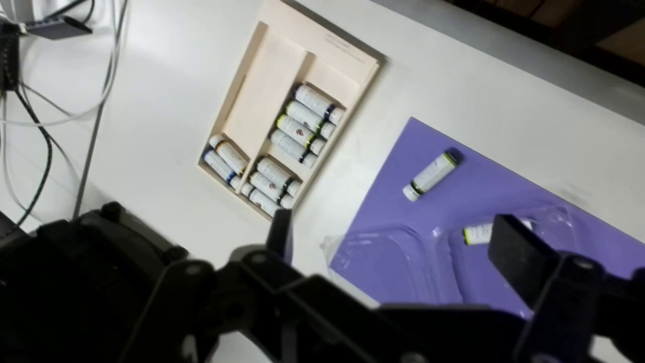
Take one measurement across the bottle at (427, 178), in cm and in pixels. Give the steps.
True span ≈ 8.1 cm
Opposite edges: (406, 197), (454, 155)
Span in the image = √((454 - 406)² + (197 - 155)²) = 64 px
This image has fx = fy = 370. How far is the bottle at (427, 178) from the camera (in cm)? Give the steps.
Distance = focal length · true span / span in the image = 370 · 8.1 / 64 = 46.8 cm
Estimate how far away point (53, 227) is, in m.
0.643
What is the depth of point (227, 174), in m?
0.593
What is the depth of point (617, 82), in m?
0.408
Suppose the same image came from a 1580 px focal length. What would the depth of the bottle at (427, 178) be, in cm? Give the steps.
Distance = focal length · true span / span in the image = 1580 · 8.1 / 64 = 200.0 cm
